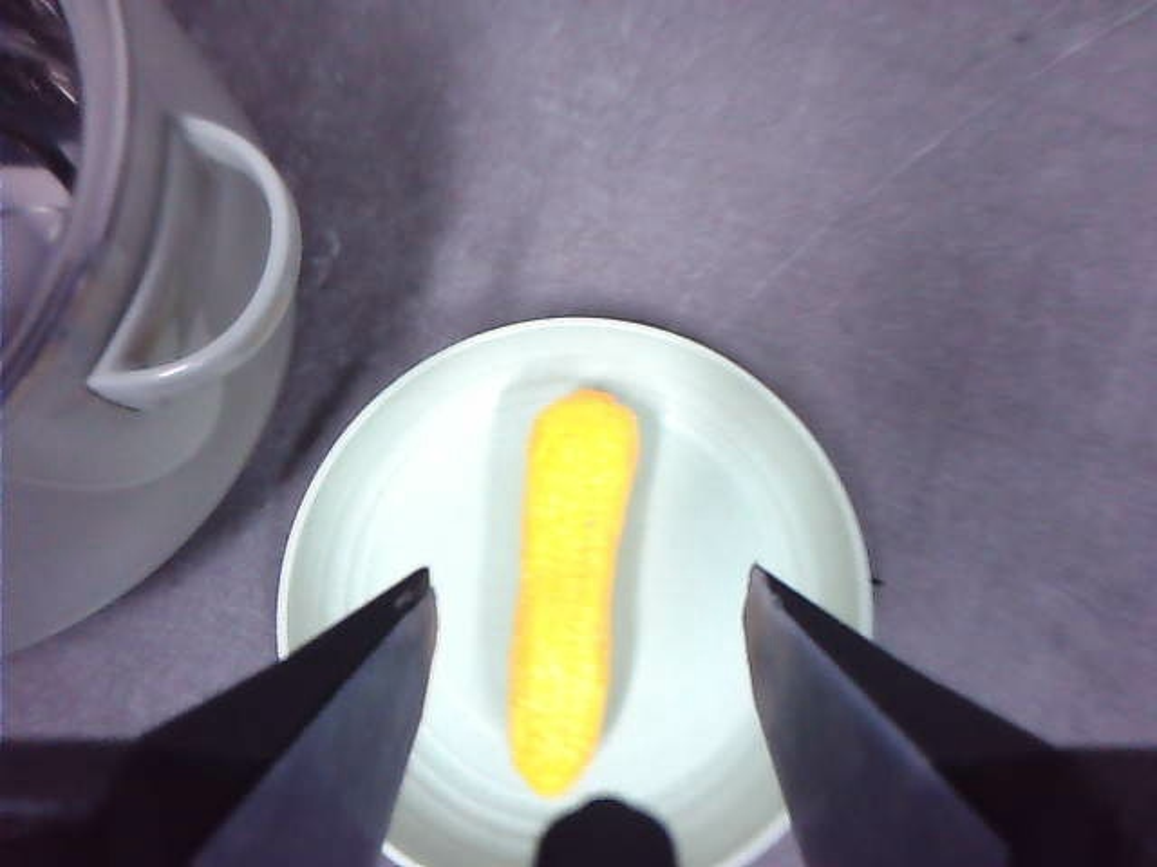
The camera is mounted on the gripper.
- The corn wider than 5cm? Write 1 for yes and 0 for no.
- 0
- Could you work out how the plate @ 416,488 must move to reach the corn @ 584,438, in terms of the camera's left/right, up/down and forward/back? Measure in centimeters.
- Right 6.3cm, up 1.9cm, back 2.8cm
